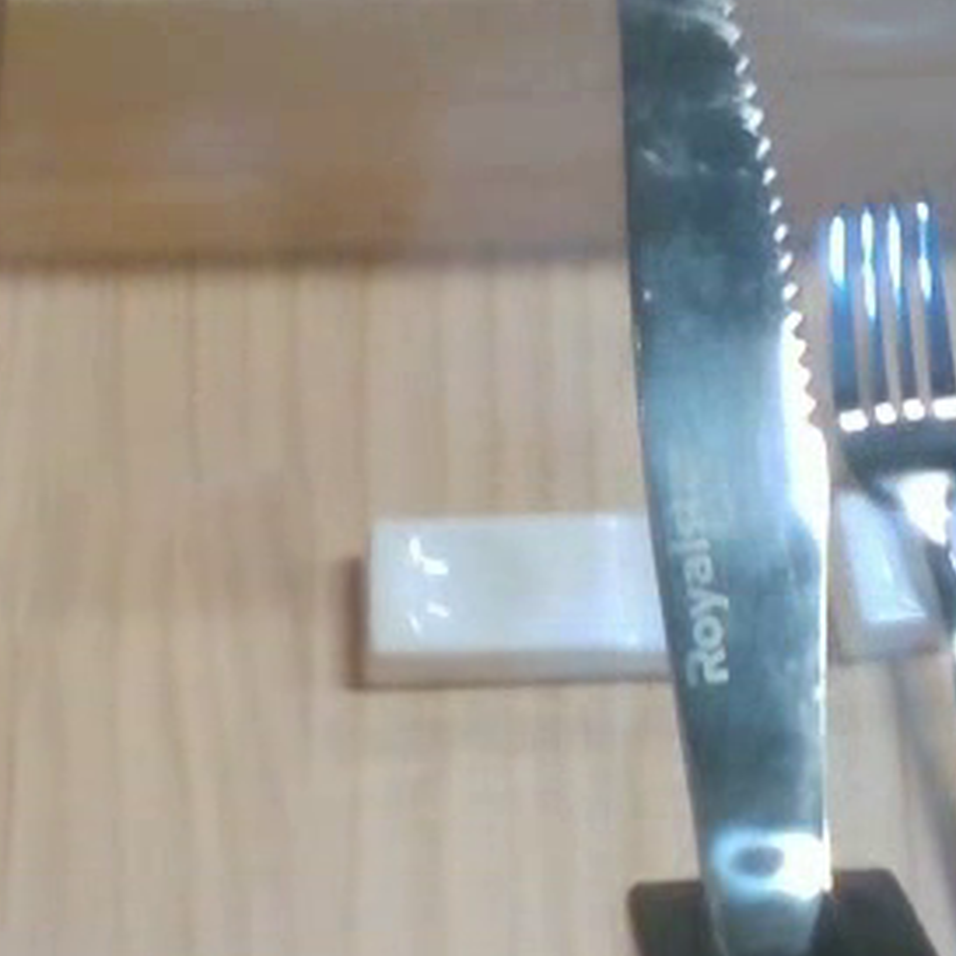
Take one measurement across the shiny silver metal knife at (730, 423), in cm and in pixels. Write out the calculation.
True size ≈ 1.4 cm
Endpoints: (642, 431), (809, 417)
Size in pixels = √((809 - 642)² + (431 - 417)²) = 168 px
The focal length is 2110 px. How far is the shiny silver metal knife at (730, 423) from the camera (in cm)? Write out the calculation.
Distance = focal length × true size / size in pixels = 2110 × 1.4 / 168 = 17.6 cm
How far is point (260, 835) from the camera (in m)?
0.439
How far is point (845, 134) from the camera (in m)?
0.455
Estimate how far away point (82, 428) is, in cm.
47.8
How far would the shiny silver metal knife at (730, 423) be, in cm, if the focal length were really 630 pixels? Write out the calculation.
Distance = focal length × true size / size in pixels = 630 × 1.4 / 168 = 5.2 cm
